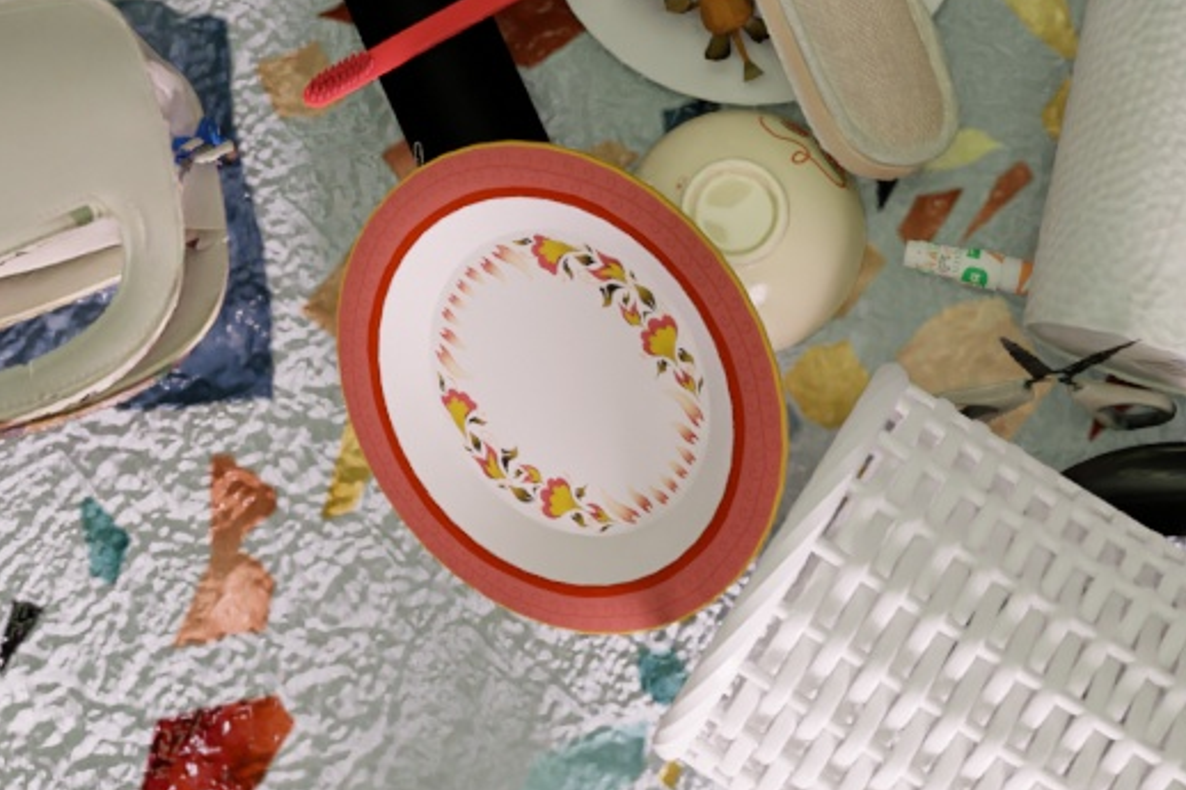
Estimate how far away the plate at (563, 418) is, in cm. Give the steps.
Opposite edges: (567, 148), (570, 630)
Actual size: about 21.3 cm
Size in the image = sqrt((570 - 567)^2 + (630 - 148)^2) = 482 px
Focal length: about 2100 px
Distance = focal length * actual size / size in the image = 2100 * 21.3 / 482 = 92.8 cm
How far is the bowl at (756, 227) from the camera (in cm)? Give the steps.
Opposite edges: (688, 118), (839, 311)
Actual size: about 11.2 cm
Size in the image = sqrt((839 - 688)^2 + (311 - 118)^2) = 245 px
Distance = focal length * actual size / size in the image = 2100 * 11.2 / 245 = 96.0 cm
